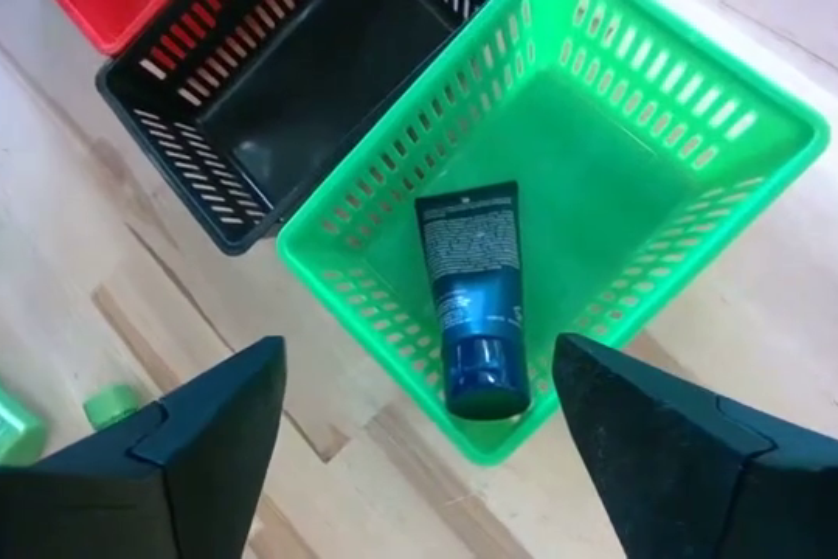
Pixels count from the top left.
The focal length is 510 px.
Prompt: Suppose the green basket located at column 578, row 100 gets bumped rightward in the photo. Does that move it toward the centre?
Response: No.

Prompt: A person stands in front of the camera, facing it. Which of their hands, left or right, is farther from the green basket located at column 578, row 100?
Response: Right.

